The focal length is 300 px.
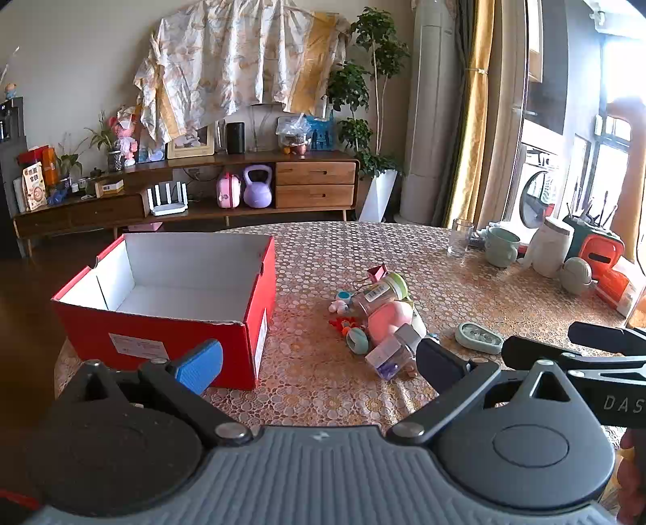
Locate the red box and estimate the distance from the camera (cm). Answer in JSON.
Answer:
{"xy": [161, 307], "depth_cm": 45.6}

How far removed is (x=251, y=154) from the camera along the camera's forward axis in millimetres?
1847

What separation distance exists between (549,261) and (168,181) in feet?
6.613

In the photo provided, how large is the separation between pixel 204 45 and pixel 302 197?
1.237 metres

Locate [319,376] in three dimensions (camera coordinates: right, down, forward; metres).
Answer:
(-0.002, 0.134, 0.364)

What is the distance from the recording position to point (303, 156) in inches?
71.93

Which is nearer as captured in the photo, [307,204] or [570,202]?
[307,204]

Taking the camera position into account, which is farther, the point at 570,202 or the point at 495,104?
the point at 570,202

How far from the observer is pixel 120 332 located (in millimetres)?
285

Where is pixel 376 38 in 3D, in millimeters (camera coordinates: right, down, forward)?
(355, -1481, 1499)

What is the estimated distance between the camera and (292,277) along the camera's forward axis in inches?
22.30

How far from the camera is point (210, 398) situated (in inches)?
12.52

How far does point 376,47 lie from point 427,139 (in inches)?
28.41

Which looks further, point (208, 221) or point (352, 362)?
point (208, 221)

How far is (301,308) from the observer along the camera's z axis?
1.595 feet

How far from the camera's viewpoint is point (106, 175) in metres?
1.512

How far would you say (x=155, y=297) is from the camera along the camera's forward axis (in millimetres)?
477

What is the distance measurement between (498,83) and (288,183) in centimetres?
152.3
